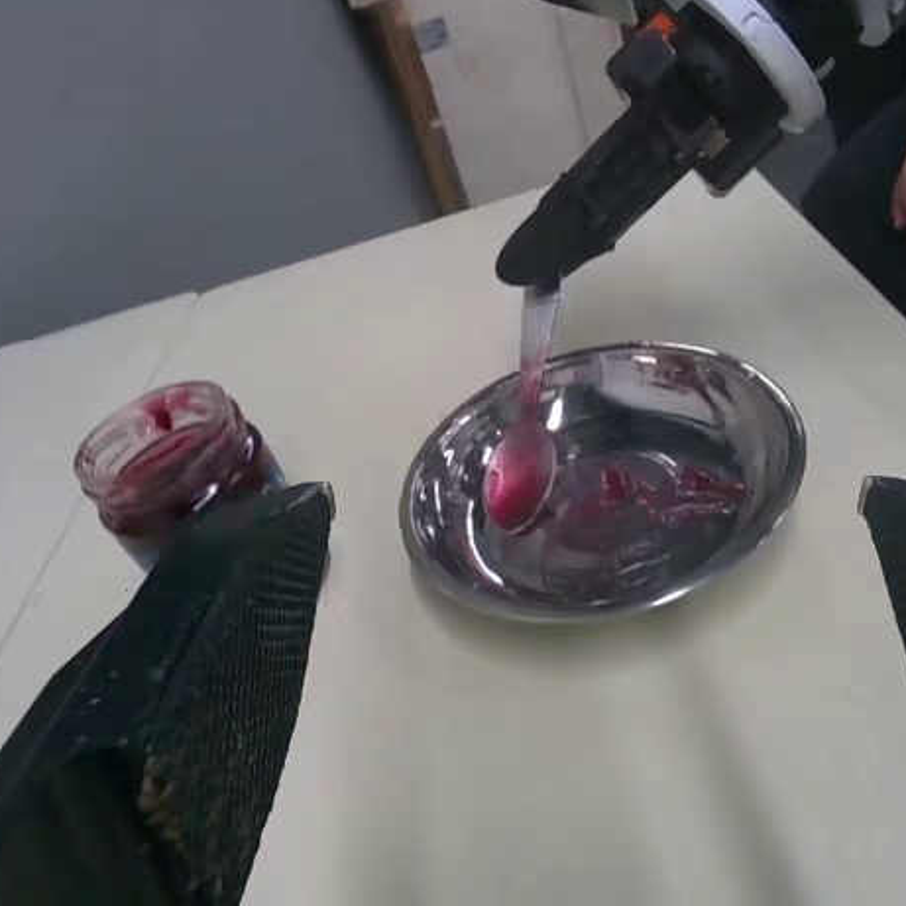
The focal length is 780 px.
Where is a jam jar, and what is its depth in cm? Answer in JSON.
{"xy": [175, 453], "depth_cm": 24.1}
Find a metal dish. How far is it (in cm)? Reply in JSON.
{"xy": [661, 405], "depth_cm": 28.9}
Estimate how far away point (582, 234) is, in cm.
25.7
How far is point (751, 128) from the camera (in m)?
0.23
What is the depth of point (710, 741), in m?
0.20
